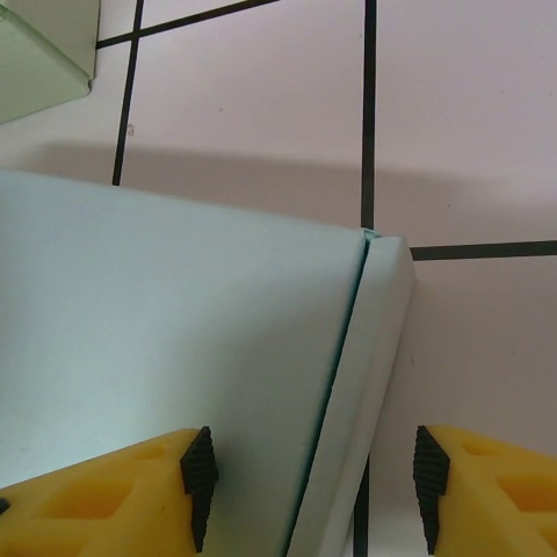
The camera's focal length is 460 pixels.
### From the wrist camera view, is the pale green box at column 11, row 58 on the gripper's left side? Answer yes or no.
yes

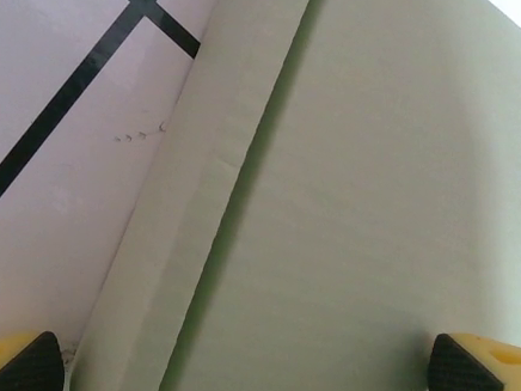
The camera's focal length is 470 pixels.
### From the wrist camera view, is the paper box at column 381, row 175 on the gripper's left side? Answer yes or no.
no

